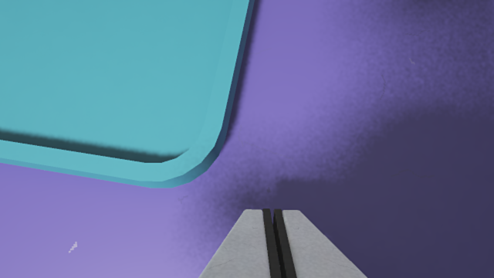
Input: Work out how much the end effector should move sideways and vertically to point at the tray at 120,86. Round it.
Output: 0.05 m left; 0.03 m up.
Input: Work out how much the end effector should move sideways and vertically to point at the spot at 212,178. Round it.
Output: 0.02 m left; 0.01 m up.
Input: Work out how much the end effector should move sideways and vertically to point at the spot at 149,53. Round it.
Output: 0.04 m left; 0.05 m up.
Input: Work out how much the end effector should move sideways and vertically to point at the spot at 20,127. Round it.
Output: 0.09 m left; 0.02 m up.
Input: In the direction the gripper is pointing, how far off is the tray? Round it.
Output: 0.05 m.
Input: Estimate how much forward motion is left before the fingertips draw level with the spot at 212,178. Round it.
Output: 0.03 m.
